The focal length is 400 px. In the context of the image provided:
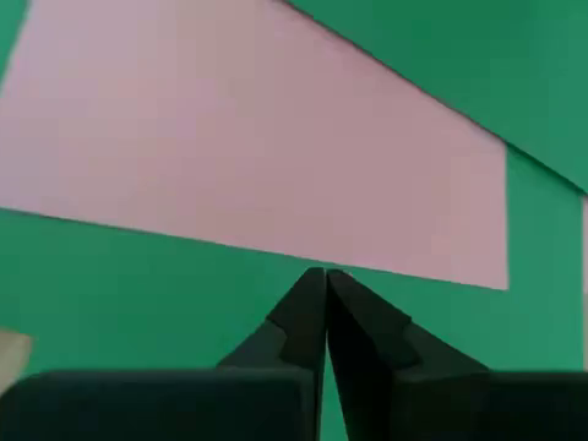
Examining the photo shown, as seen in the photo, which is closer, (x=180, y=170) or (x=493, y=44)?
(x=180, y=170)

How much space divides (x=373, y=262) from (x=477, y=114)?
97 mm

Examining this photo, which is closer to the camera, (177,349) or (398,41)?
(177,349)

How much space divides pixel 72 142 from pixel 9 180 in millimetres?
27

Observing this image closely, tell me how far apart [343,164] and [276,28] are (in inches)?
2.95

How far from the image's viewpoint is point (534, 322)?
7.01 inches

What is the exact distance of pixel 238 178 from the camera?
0.554ft

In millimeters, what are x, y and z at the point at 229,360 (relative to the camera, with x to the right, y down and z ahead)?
(-10, 21, 59)

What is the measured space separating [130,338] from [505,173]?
0.183m

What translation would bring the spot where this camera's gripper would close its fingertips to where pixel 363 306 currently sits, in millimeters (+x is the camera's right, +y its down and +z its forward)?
(3, -2, -30)

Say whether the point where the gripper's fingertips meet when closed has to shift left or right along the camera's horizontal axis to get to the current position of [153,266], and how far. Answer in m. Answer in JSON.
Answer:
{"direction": "left", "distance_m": 0.064}

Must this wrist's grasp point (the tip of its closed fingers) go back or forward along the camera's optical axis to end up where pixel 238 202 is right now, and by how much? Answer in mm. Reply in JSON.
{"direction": "forward", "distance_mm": 57}

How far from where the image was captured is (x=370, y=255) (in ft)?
0.562

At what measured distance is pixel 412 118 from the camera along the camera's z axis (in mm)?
193

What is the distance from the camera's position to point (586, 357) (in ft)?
0.586

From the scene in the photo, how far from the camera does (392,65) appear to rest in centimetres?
19.7

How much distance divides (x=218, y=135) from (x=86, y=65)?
6.2 centimetres

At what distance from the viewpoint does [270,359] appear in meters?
0.059

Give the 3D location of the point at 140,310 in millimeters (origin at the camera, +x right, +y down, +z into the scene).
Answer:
(-57, 34, 148)

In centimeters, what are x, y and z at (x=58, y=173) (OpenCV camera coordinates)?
(-9.2, -1.8, 15.4)

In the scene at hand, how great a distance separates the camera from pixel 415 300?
6.70 inches

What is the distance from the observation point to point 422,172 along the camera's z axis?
0.611ft

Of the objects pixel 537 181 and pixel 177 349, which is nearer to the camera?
pixel 177 349

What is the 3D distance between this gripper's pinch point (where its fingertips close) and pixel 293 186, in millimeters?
73

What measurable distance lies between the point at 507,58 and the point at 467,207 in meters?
0.092
